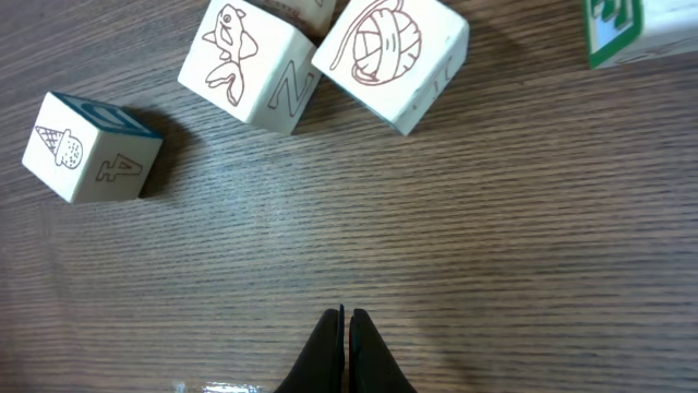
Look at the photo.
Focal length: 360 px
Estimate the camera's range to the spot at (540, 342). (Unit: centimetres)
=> Somewhere near 11.0 centimeters.
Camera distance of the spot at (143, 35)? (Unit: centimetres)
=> The depth is 14.7 centimeters.
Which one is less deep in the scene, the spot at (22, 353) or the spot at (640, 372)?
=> It looks like the spot at (640, 372) is nearer.
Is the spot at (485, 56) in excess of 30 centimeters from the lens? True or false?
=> false
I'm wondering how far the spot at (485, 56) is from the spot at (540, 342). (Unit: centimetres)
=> Roughly 9.1 centimeters in a straight line.
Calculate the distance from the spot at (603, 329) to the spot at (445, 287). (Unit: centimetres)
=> Best guess: 4.7 centimeters.
